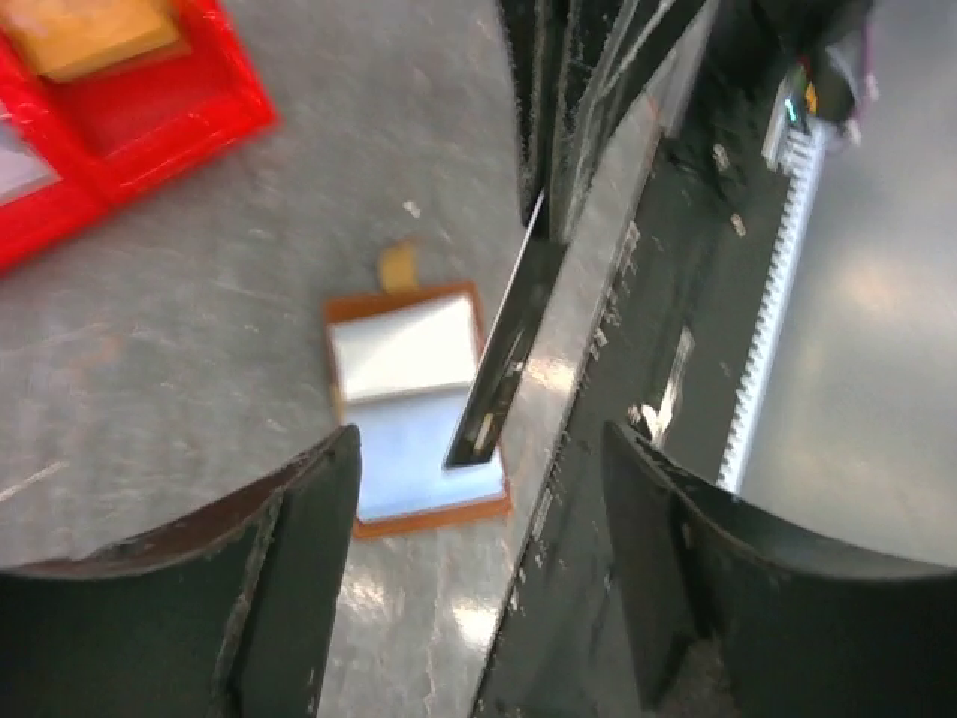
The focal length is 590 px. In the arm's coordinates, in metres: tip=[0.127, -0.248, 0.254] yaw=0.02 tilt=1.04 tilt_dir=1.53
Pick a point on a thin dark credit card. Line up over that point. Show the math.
Thin dark credit card: pixel (506, 352)
Going straight down, the gripper lands at: (446, 455)
Error right in the picture ≈ 0.007 m
Error up in the picture ≈ 0.022 m
Picture right, in the arm's axes = (cos(yaw), sin(yaw)) = (cos(0.02), sin(0.02)) = (1.000, 0.020)
Picture up, in the arm's axes = (-sin(yaw), cos(yaw)) = (-0.020, 1.000)
Move = error right × picture right + error up × picture up = 0.007 × (1.000, 0.020) + 0.022 × (-0.020, 1.000) = (0.007, 0.022) m
Goal = tip + move = (0.127, -0.248) + (0.007, 0.022) = (0.134, -0.226) m
Distance to move = √(0.007² + 0.022²) = 0.023 m
Lined up to begin with (within 0.02 m)? 0.023 ≥ 0.02, so no
